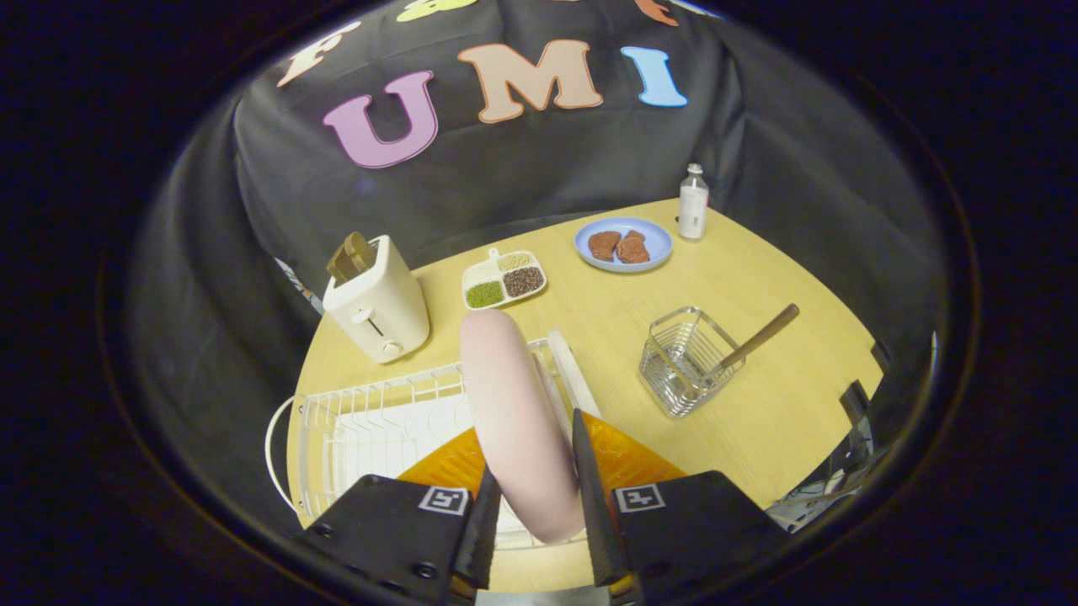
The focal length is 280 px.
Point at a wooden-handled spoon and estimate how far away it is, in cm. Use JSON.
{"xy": [758, 337], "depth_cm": 20.6}
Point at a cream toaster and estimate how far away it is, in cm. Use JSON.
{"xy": [376, 307], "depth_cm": 35.2}
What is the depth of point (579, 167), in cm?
67.7
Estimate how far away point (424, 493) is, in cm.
6.2
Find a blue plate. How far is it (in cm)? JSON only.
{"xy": [616, 265], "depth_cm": 49.8}
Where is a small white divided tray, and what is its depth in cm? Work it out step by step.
Location: (504, 279)
Endpoints: (461, 288), (538, 263)
Size in the image = sqrt((538 - 461)**2 + (288 - 263)**2) = 81 px
Physical size ~ 16.8 cm
Depth = focal length * physical size / size in the image = 280 * 16.8 / 81 = 58.1 cm
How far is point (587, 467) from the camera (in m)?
0.087
